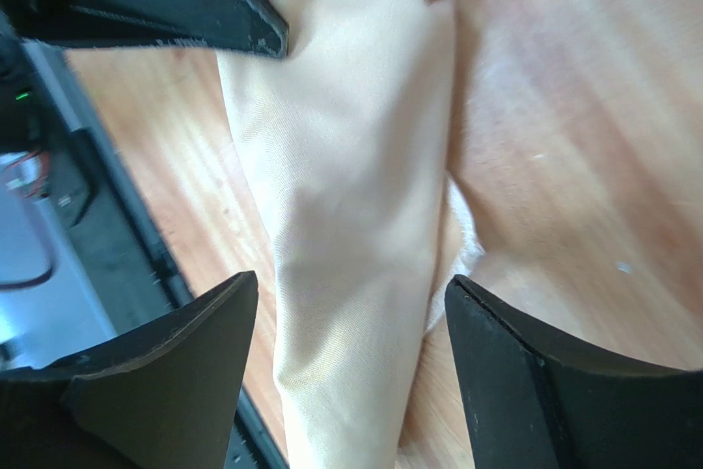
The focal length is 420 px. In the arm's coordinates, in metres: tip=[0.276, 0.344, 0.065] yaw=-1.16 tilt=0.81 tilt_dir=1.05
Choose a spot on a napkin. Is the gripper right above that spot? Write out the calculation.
Napkin: at (351, 195)
Spot straight below the gripper: (394, 254)
Error right in the picture ≈ -0.015 m
Error up in the picture ≈ 0.025 m
Picture right, in the arm's axes = (cos(yaw), sin(yaw)) = (cos(-1.16), sin(-1.16)) = (0.399, -0.917)
Picture up, in the arm's axes = (-sin(yaw), cos(yaw)) = (0.917, 0.399)
Move = error right * picture right + error up * picture up = -0.015 * (0.399, -0.917) + 0.025 * (0.917, 0.399) = (0.017, 0.024) m
New position = tip + move = (0.276, 0.344) + (0.017, 0.024) = (0.293, 0.368) m
Distance to move = sqrt(0.017^2 + 0.024^2) = 0.029 m
Lined up (within 0.02 m)? 0.029 >= 0.02, so no
